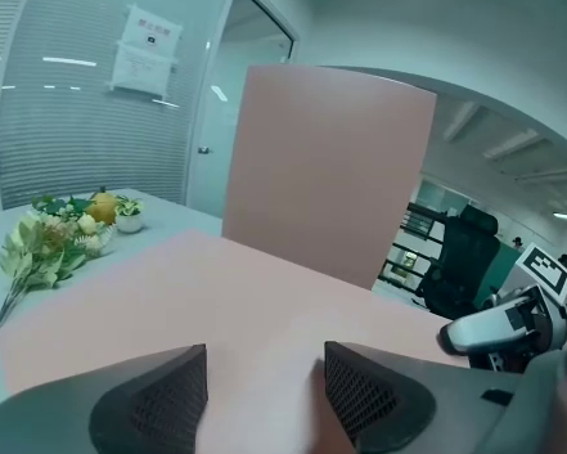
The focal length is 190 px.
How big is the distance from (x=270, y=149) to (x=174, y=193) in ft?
4.039

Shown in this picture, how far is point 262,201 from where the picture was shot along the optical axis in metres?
0.264

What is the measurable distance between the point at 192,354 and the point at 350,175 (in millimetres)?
228

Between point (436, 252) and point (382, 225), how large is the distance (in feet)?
11.960

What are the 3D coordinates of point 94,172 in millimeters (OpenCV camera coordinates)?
(-959, -312, 737)

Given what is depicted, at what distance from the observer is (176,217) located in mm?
525

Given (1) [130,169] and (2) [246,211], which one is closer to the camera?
(2) [246,211]

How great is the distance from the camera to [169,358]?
5.8cm

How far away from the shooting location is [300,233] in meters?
0.258

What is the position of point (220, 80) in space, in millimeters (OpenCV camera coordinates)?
(-661, -1659, 1868)

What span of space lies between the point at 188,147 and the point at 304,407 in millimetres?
1449

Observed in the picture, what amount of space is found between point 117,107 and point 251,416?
4.208 ft

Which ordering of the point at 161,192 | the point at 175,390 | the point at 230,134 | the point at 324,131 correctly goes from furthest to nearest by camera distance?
the point at 230,134 → the point at 161,192 → the point at 324,131 → the point at 175,390

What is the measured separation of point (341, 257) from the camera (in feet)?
0.813

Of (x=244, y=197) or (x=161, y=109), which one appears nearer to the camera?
(x=244, y=197)

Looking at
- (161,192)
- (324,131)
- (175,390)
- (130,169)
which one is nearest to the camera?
(175,390)

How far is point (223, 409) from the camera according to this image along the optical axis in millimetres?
64

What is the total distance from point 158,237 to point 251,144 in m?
0.298

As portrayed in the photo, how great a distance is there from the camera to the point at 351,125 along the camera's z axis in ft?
0.698

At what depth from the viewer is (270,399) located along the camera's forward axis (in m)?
0.072

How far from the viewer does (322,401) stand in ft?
0.247

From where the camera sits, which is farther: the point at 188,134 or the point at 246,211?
the point at 188,134

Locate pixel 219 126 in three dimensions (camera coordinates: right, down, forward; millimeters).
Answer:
(-699, -1145, 2023)
